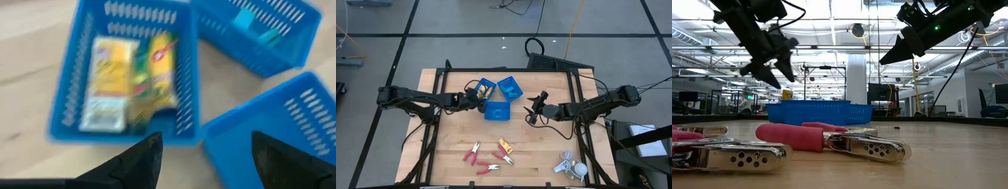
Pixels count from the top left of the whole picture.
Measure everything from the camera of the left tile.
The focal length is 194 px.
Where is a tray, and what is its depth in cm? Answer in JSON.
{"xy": [73, 84], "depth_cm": 16.7}
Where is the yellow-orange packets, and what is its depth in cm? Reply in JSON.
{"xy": [126, 78], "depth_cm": 19.2}
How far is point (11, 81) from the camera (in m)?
0.197
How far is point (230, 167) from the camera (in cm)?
21.6
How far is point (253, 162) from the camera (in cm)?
22.4
